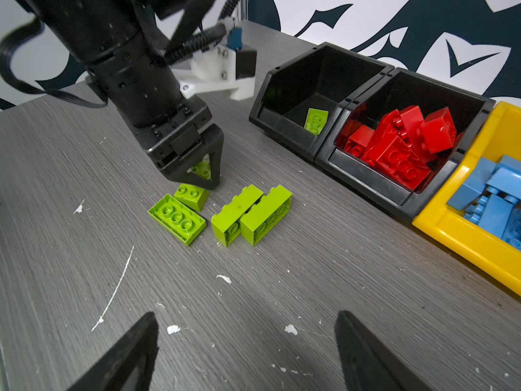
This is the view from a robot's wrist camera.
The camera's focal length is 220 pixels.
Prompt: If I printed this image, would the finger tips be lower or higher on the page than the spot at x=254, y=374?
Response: Higher.

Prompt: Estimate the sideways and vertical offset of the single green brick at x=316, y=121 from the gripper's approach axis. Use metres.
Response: Right by 0.112 metres, up by 0.029 metres.

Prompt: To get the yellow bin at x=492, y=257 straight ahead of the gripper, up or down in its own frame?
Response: Down.

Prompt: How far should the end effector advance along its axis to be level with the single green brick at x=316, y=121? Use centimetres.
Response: 30.0 centimetres.

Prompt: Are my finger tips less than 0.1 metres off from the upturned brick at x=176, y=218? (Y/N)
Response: N.

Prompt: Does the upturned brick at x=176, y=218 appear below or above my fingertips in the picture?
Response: Above.

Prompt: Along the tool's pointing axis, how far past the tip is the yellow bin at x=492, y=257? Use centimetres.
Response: 8.8 centimetres.

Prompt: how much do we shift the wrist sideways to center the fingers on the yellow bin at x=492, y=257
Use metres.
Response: Right by 0.219 metres.

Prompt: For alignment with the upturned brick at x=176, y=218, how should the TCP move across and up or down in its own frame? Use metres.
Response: Left by 0.082 metres, down by 0.051 metres.

